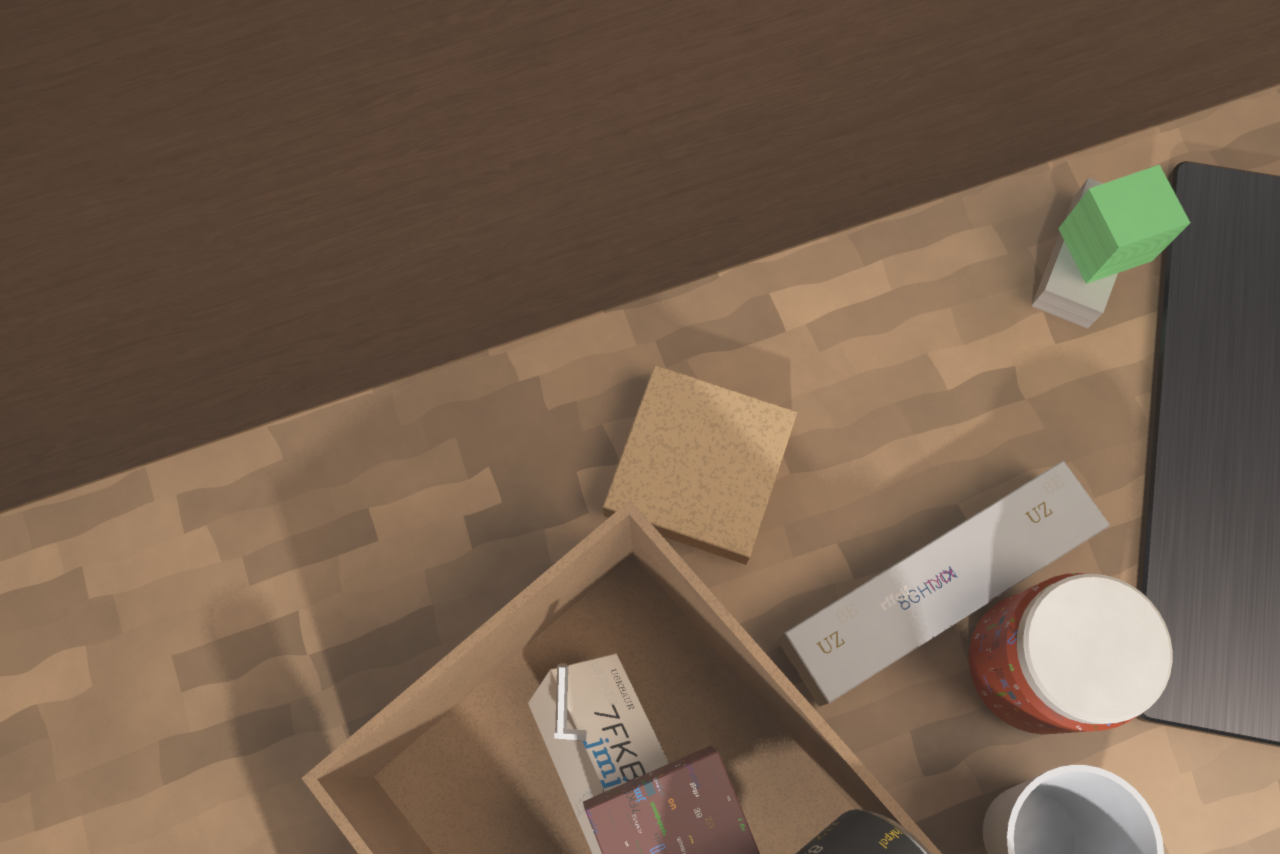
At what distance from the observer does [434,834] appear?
65.4 cm

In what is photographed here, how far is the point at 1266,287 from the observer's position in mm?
726

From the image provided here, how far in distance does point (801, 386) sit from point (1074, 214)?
0.614 feet

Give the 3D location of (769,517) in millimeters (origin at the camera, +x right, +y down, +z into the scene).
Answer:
(76, 53, 703)

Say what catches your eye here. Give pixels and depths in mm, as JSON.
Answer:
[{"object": "hex key", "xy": [562, 708], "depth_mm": 599}]

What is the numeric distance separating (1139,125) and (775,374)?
52.60 inches

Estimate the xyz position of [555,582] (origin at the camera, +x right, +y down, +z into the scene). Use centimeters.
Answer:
(-4.2, 7.6, 58.6)

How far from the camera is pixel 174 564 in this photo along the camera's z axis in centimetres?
69.9

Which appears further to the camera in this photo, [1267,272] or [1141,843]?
[1267,272]

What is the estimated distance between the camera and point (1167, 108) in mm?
1809

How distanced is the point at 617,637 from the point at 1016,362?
0.294m

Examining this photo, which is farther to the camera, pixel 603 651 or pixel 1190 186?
pixel 1190 186

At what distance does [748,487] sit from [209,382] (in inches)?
48.53

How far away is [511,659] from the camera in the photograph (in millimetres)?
679

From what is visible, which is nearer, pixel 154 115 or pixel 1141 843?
pixel 1141 843

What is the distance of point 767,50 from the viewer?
1842mm

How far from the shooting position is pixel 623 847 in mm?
555

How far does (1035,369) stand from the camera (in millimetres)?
726
